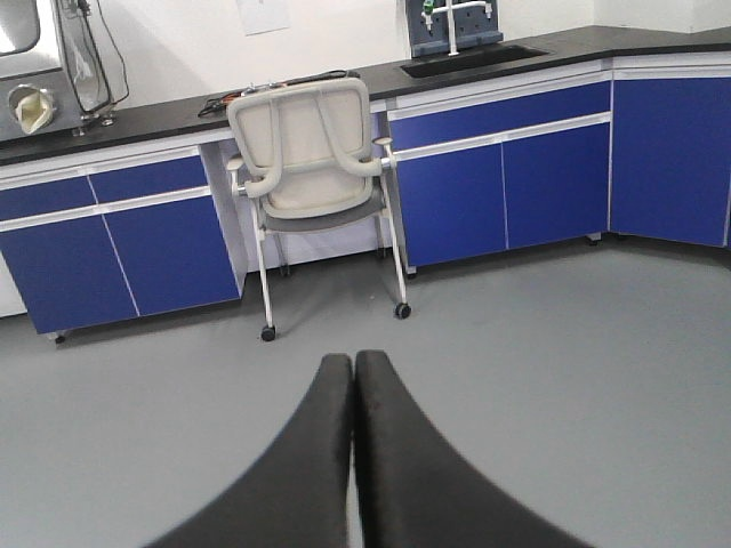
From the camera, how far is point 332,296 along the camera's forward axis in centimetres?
218.2

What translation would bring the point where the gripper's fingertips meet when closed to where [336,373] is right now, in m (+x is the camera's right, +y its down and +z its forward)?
(-0.003, -0.007, -0.016)

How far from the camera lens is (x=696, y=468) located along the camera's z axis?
1.220 m

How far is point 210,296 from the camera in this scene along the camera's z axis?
212.4cm

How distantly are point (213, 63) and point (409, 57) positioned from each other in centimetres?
86.4

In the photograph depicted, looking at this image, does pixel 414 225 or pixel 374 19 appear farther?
pixel 374 19

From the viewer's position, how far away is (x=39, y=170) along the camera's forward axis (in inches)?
73.43

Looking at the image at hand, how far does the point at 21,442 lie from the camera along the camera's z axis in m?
1.677

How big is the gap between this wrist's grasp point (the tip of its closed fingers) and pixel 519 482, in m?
1.296

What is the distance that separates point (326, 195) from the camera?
1830mm

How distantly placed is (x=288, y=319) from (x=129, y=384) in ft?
1.875

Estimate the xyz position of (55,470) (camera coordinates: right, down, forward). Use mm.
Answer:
(-804, 606, 1534)

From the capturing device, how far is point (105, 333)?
2.196 meters

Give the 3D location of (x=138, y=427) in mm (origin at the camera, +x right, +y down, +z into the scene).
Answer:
(-619, 522, 1643)

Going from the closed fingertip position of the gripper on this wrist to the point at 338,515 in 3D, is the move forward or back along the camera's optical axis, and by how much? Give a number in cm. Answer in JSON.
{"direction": "back", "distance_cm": 5.7}

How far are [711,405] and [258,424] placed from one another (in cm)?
115.1

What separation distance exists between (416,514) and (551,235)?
2227 millimetres

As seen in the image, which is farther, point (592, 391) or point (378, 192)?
point (378, 192)

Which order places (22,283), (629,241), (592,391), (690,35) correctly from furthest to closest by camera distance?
(629,241) → (22,283) → (690,35) → (592,391)

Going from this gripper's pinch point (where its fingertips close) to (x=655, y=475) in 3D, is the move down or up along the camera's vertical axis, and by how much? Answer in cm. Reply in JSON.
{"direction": "down", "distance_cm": 46.2}

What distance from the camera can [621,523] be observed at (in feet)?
3.712

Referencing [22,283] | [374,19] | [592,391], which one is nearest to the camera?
[592,391]

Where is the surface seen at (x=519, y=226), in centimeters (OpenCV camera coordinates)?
(62.9, -8.0, 212.7)

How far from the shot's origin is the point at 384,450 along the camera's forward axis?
0.261 feet

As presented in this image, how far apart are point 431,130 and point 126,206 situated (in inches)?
42.49

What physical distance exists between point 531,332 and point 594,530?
0.698m
